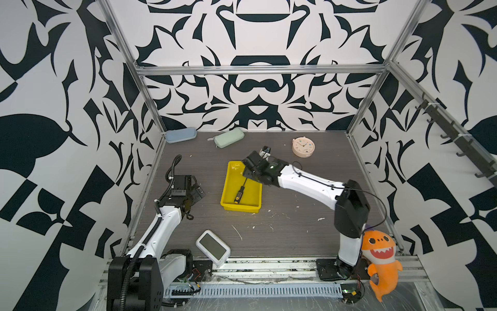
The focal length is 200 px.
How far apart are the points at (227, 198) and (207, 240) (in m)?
0.21
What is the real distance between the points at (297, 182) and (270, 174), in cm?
8.8
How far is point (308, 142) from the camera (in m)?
1.15
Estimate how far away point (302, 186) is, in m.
0.56
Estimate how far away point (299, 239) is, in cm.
83.8
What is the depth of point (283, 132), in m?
1.27
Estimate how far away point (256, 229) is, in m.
0.86
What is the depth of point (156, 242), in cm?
46.3
